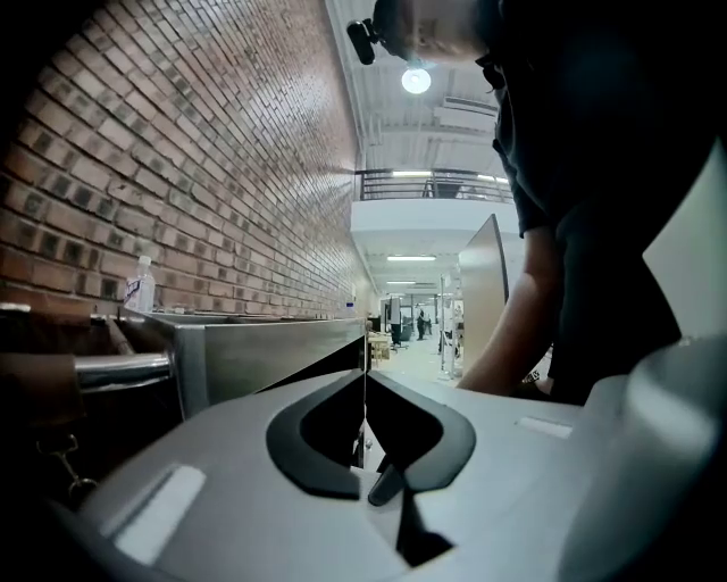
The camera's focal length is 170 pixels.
Q1. how far apart pixel (495, 196) and pixel (409, 346)
a. 4.34 m
b. 2.16 m
A1. a

Q2. Estimate, in the real 3D scene, the distance from pixel (361, 247) to pixel (377, 169).
a. 7.44 m
b. 3.53 m
c. 0.79 m
d. 1.67 m
A2. d

Q3. Distance of pixel (261, 298) from the lens?
a. 0.47 m
b. 0.79 m
A3. b

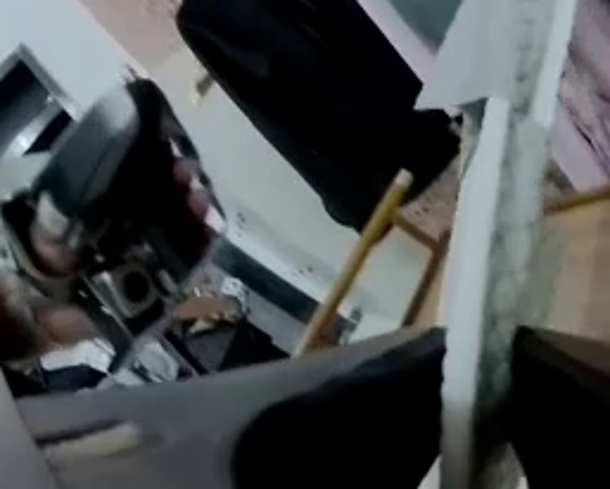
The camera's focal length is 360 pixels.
Q4. how far apart pixel (492, 373) and pixel (585, 252)
a. 0.30 m
b. 0.66 m
A4. a

Q5. Estimate, in the real 3D scene, the distance from pixel (269, 278) to pixel (231, 219).
a. 1.15 m
b. 0.71 m
A5. b

Q6. Distance of pixel (544, 359) from the lens?
a. 0.08 m
b. 0.12 m
c. 0.03 m
d. 0.05 m
A6. a

